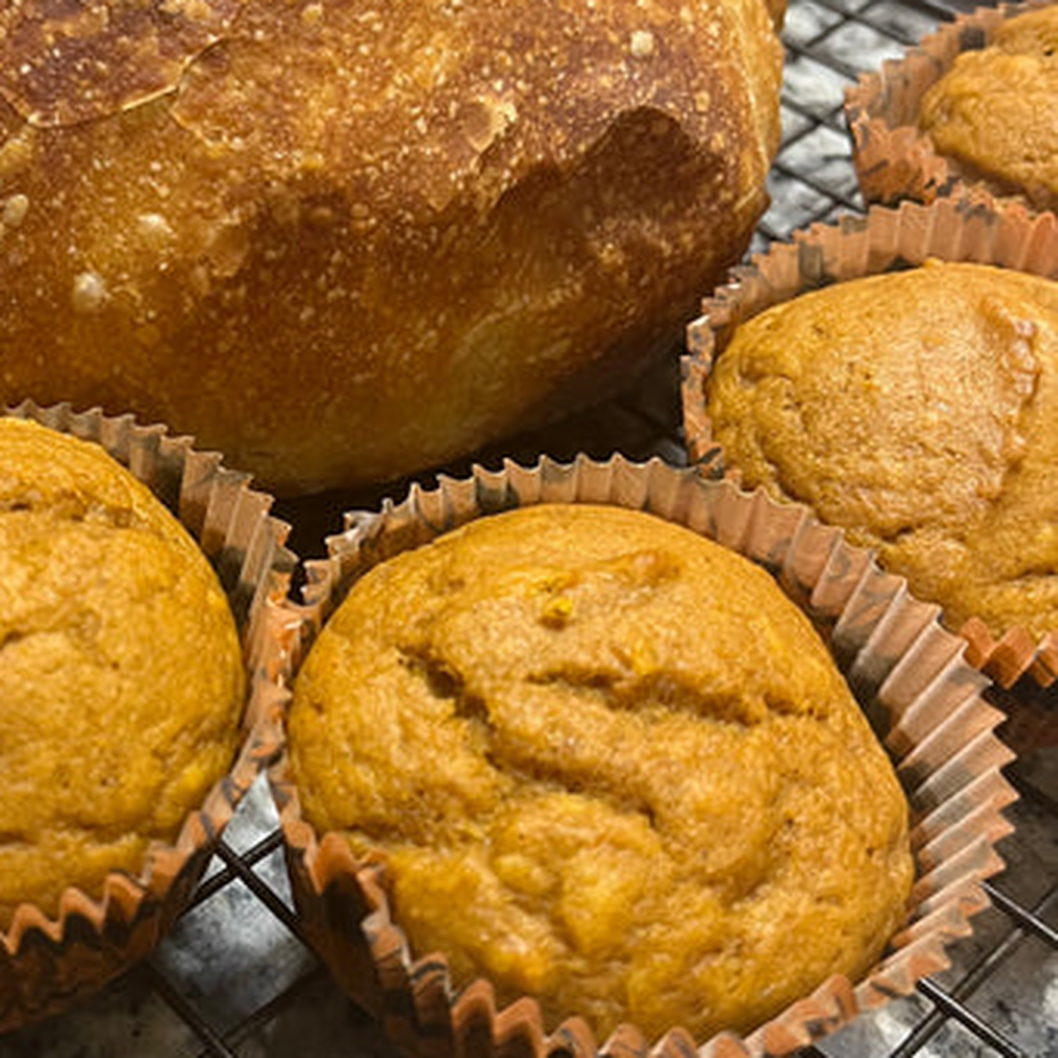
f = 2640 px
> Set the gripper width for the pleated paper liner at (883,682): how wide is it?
2.8 inches
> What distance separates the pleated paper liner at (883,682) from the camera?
11.6 inches
